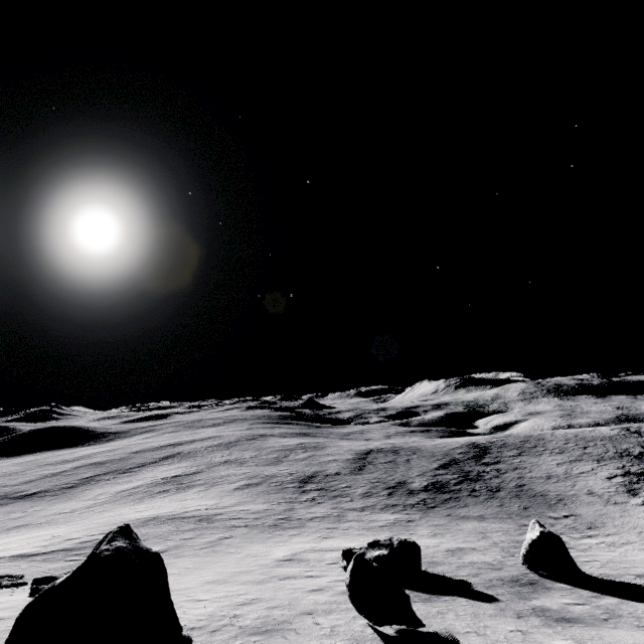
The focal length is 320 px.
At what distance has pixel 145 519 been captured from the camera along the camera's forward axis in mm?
26328

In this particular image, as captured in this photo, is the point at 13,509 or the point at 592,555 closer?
the point at 592,555

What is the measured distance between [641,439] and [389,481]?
44.2 m

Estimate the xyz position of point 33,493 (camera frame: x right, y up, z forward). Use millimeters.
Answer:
(-46304, -27556, 51719)

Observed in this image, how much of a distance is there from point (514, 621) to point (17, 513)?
2301 inches

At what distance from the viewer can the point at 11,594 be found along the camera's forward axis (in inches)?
476

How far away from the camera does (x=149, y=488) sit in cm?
4581

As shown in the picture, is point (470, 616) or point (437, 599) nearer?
point (470, 616)

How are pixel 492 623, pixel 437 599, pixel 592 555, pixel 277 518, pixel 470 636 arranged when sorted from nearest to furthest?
pixel 470 636 → pixel 492 623 → pixel 437 599 → pixel 592 555 → pixel 277 518

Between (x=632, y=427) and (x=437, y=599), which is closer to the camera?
(x=437, y=599)

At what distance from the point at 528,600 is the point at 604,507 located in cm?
2629

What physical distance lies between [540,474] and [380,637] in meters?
41.6

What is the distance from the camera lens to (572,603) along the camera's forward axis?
1168cm

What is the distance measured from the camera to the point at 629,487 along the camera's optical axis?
3353 cm

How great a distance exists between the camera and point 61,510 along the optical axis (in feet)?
133

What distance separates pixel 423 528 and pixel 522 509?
1211 centimetres

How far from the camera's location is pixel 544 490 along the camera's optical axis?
34.5m

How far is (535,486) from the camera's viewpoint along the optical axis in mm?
35812

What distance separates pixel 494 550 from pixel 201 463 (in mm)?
52942

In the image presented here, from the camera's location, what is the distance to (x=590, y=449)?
48375mm

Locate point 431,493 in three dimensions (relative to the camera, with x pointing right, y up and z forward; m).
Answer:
(11.88, -18.67, 35.03)

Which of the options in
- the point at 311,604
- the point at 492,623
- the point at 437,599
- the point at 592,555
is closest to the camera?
the point at 492,623

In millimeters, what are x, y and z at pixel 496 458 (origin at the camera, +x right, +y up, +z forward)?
(25805, -20153, 47594)
